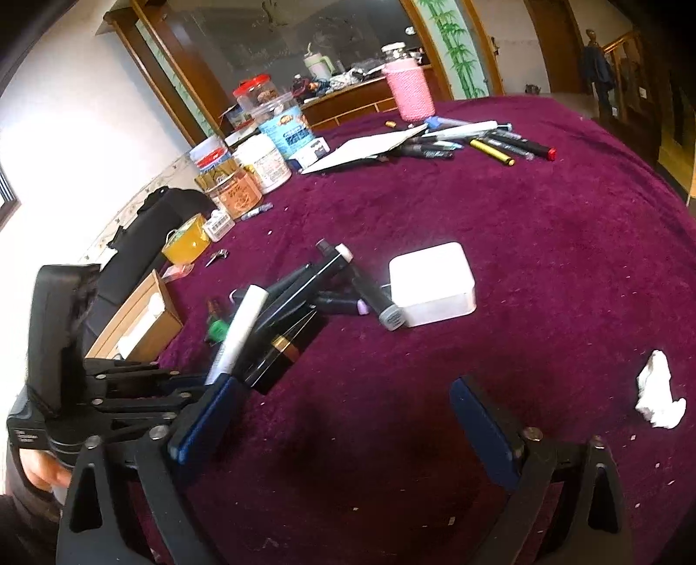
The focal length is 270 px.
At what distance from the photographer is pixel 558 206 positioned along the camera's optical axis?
6.89 inches

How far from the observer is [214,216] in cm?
43.2

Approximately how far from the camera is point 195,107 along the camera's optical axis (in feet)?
3.95

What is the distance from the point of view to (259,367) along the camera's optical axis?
18.1 centimetres

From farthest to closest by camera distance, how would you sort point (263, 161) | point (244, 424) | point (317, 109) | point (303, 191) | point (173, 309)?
point (317, 109), point (263, 161), point (303, 191), point (173, 309), point (244, 424)

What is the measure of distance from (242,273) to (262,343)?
0.510ft

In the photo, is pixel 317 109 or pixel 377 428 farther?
pixel 317 109

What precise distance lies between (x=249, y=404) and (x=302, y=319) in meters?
0.08

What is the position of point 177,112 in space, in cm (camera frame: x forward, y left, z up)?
(116.2, 108.1, 122.2)

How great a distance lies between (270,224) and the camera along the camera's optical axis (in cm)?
37.5

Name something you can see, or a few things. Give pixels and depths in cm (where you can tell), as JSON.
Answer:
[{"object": "pink cup", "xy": [411, 94], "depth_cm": 41.5}, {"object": "paper sheet", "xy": [370, 148]}, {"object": "tape roll", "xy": [185, 244], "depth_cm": 42.3}, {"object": "cardboard box", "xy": [139, 322]}, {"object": "crumpled tissue", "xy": [659, 391]}, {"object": "white square box", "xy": [431, 283], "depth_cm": 15.7}]

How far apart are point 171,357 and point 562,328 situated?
1.229 feet

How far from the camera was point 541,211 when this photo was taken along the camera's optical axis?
18.1cm

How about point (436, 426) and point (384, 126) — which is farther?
point (384, 126)

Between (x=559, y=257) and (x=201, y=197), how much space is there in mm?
1781

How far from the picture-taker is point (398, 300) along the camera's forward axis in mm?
159

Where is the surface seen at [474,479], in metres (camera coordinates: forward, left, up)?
(0.096, -0.064, -0.087)

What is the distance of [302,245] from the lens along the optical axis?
0.29 m
